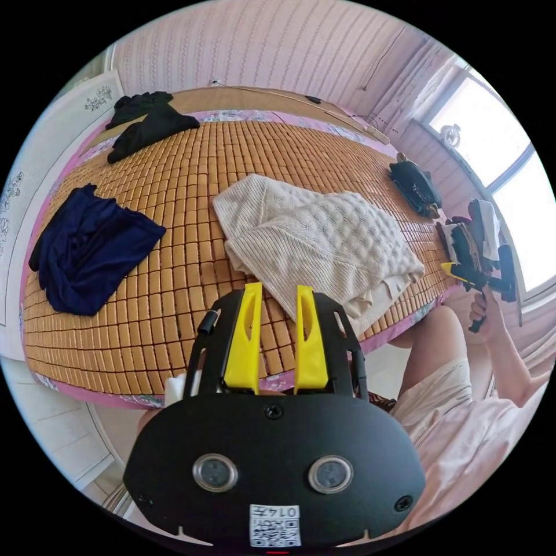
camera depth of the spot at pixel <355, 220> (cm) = 26.8
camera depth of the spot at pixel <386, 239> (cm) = 28.9
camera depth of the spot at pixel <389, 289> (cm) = 32.0
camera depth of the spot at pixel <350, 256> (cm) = 26.7
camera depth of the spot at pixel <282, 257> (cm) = 24.5
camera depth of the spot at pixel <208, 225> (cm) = 27.0
